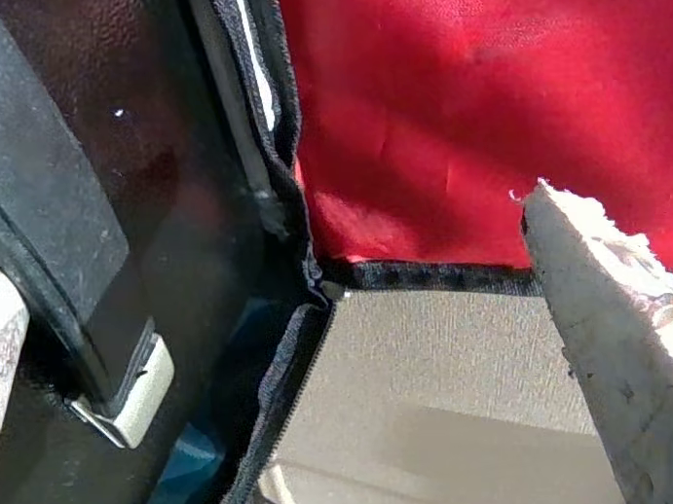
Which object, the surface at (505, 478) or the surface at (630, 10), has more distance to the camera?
The surface at (505, 478)

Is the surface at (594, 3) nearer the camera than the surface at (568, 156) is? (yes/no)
Yes

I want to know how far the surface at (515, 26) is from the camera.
Approx. 6.7 inches

